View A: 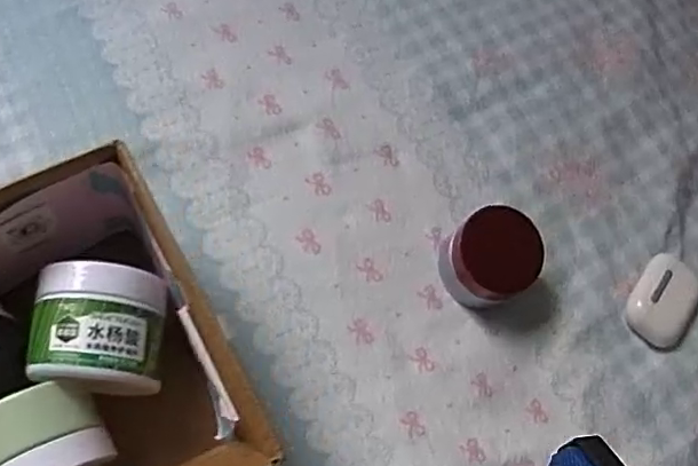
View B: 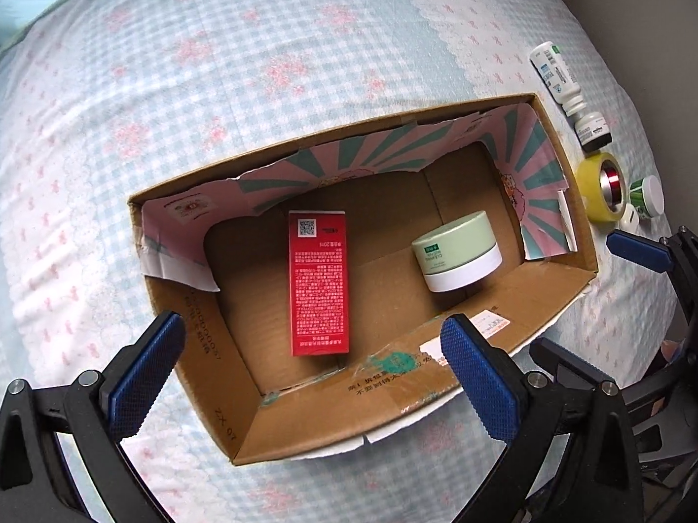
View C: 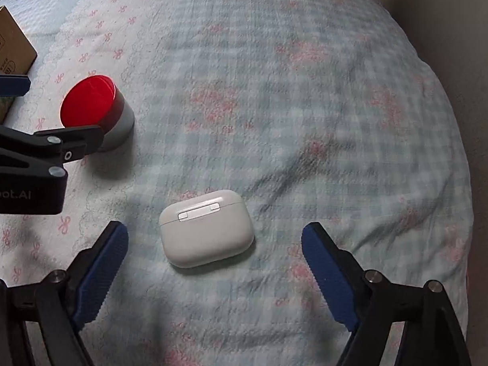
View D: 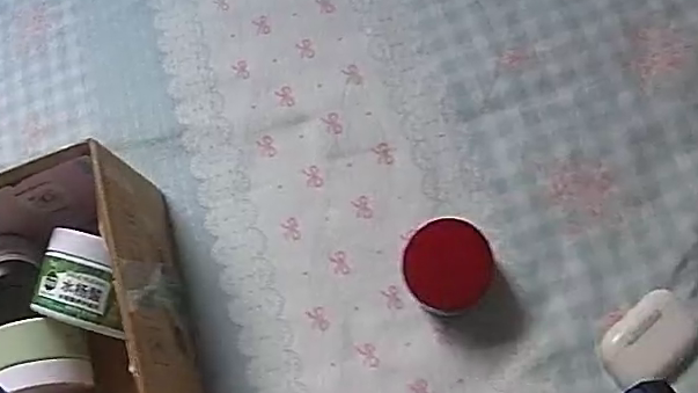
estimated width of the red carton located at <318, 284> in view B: 4.1cm
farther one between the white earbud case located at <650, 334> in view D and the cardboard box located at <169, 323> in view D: the cardboard box
